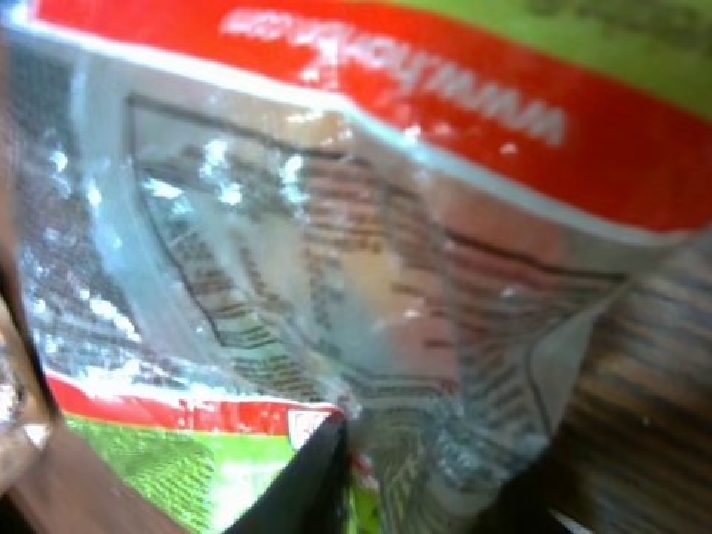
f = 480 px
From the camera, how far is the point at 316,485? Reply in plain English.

The point at 316,485 has a depth from the camera of 67 millimetres.

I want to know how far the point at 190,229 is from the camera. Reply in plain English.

Seen from the camera, the point at 190,229 lies at a depth of 114 millimetres.

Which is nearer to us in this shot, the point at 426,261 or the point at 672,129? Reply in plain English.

For the point at 426,261 versus the point at 672,129, closer to the camera is the point at 672,129.

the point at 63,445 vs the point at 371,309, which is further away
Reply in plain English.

When the point at 63,445 and the point at 371,309 are compared by camera distance, the farther is the point at 63,445.

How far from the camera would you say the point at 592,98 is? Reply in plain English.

The distance between the lens and the point at 592,98 is 61 millimetres.

